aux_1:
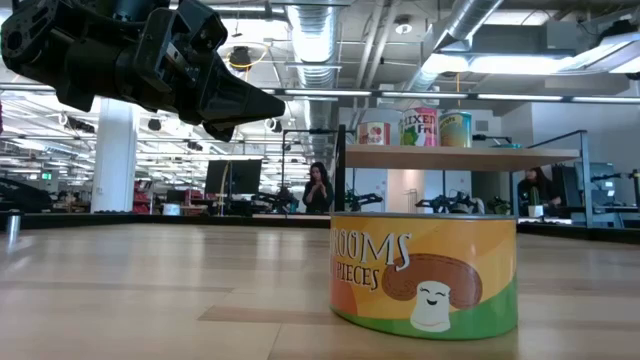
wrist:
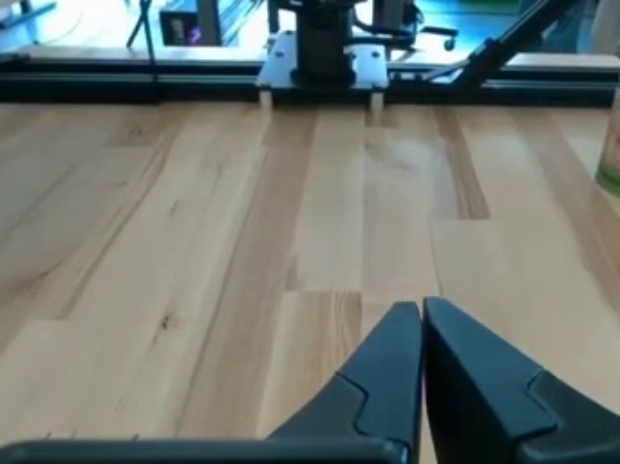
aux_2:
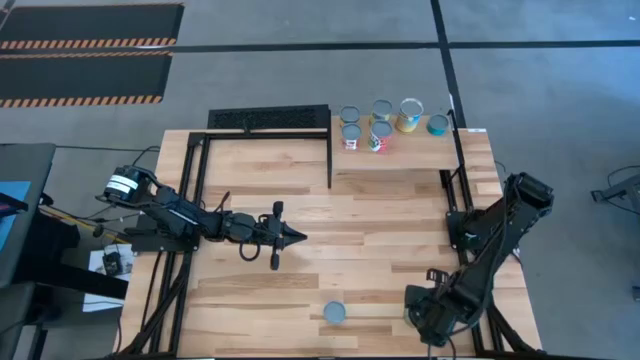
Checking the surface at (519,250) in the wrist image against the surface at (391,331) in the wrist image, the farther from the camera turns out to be the surface at (519,250) in the wrist image.
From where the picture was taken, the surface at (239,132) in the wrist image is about 0.516 m away.
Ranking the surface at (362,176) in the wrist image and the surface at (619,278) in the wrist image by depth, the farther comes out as the surface at (362,176) in the wrist image.
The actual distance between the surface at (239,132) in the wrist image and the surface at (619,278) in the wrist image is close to 0.326 m.
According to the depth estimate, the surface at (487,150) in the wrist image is 0.476 m from the camera.
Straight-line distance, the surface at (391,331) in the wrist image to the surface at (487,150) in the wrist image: 0.419 m.
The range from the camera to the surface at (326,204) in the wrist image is 0.409 m.
